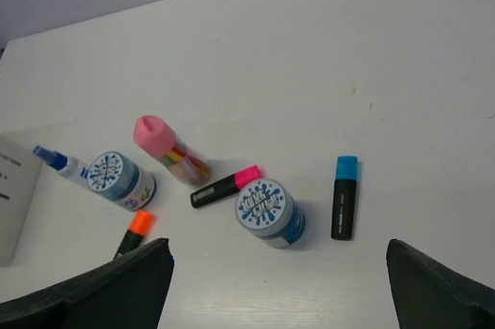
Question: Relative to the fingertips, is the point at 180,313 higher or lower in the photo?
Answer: lower

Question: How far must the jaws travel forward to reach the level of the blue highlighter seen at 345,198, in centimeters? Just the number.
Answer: 21

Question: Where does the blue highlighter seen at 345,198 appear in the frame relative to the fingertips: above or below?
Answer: above

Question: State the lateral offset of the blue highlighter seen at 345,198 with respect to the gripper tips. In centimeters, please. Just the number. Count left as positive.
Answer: -7

